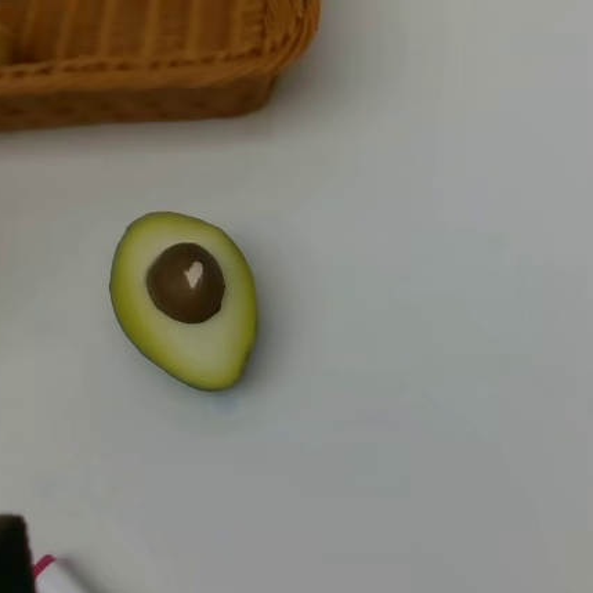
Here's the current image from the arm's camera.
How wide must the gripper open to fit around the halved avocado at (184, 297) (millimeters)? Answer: 74 millimeters
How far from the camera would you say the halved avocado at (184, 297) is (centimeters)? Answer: 37.3 centimeters
